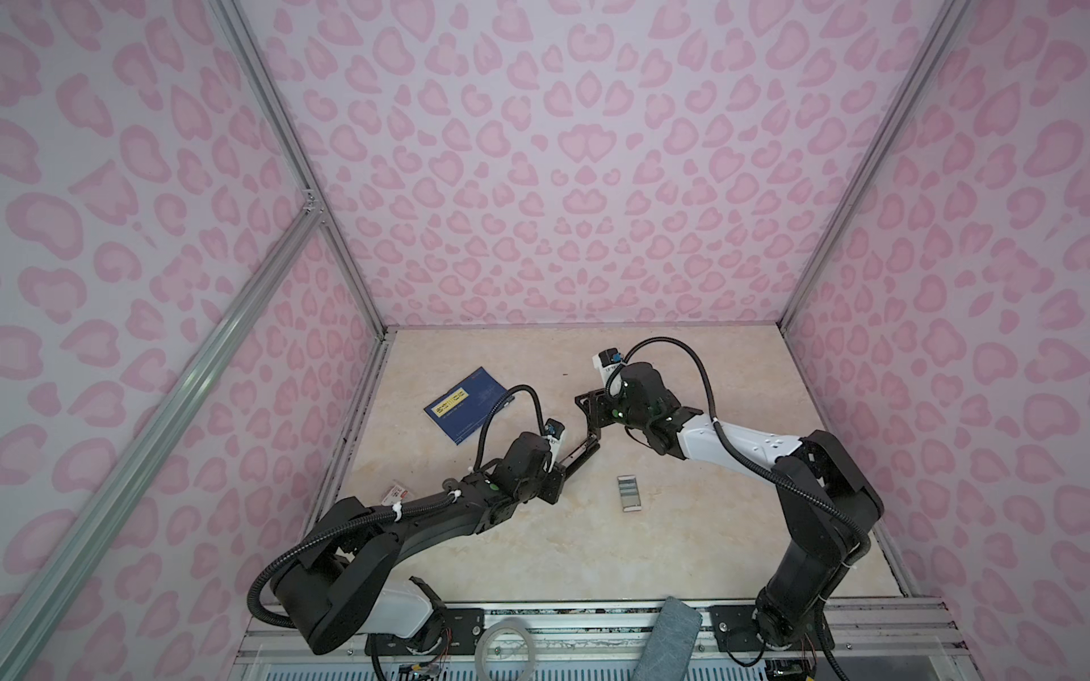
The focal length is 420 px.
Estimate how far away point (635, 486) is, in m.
0.921
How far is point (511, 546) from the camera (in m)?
0.844
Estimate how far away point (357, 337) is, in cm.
116.4
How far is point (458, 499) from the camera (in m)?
0.569
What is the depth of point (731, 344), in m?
1.196
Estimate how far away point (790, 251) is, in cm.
108.5
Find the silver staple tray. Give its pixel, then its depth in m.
(628, 489), 0.915 m
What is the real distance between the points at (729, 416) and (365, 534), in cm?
85.1
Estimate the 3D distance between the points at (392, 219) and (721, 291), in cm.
87.1
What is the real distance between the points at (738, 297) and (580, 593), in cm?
87.3
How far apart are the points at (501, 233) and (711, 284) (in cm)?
57.8
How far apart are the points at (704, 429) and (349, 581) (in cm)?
48.7
